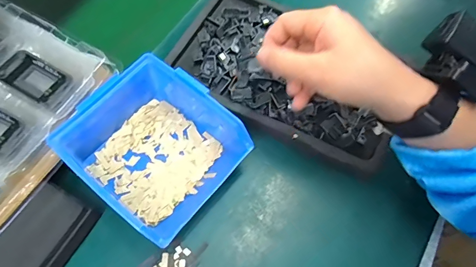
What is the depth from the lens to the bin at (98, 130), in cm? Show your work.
Edge pixels: (97, 90), (208, 196)
Physical size parallel to the image plane ~ 14.4 cm
Size in pixels = sqrt((208 - 97)**2 + (196 - 90)**2) = 153 px
Focal length ~ 350 px
Distance = focal length * physical size / size in pixels = 350 * 14.4 / 153 = 32.9 cm
